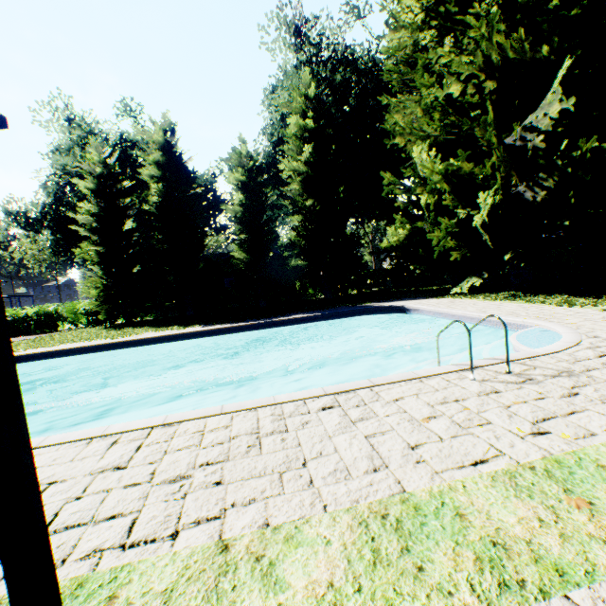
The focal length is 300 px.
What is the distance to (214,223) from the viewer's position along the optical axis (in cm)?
4747

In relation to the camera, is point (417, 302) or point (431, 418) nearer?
point (431, 418)

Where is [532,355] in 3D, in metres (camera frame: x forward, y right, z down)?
(5.61, 4.25, 0.97)

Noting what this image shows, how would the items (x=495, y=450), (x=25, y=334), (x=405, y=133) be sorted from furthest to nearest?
(x=25, y=334) → (x=405, y=133) → (x=495, y=450)

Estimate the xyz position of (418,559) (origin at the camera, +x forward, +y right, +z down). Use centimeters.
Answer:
(203, 78, 172)

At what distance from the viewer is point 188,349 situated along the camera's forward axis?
14.1 metres

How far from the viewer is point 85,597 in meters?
2.02

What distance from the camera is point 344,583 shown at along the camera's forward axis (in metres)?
1.92

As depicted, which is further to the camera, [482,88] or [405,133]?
[405,133]

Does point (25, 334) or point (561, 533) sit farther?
point (25, 334)

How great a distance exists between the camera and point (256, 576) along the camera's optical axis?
2037mm

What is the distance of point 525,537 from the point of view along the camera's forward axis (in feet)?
6.89

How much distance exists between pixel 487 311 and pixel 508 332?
1.87 m

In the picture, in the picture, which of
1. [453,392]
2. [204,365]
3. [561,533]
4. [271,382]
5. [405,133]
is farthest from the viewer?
[405,133]

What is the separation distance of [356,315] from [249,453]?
41.1 ft

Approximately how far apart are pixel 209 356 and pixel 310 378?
5069 mm

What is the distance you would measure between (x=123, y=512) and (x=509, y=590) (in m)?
3.03

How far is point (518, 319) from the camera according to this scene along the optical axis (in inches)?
345

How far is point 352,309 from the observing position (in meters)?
15.5

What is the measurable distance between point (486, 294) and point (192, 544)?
16450 mm

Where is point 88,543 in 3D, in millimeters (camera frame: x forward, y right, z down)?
(2457, -1739, 1954)

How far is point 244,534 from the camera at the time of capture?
239cm

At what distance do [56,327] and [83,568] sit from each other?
26.6 meters
